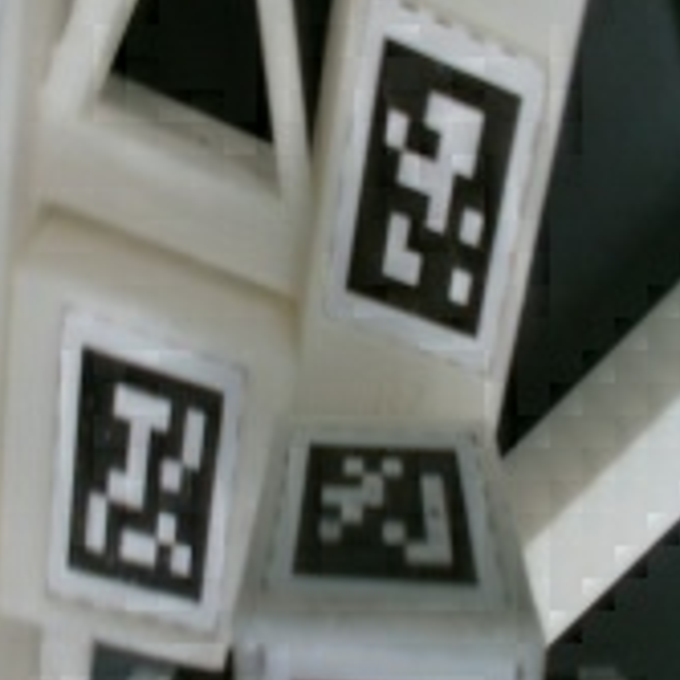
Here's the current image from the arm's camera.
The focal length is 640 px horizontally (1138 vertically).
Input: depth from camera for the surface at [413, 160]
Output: Estimated at 3.5in.
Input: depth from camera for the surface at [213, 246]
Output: Estimated at 3.8in.
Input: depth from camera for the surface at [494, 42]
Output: Estimated at 3.4in.
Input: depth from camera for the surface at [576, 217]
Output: Estimated at 7.6in.
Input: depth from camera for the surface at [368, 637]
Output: Estimated at 2.5in.
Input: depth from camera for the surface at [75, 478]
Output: Estimated at 3.7in.
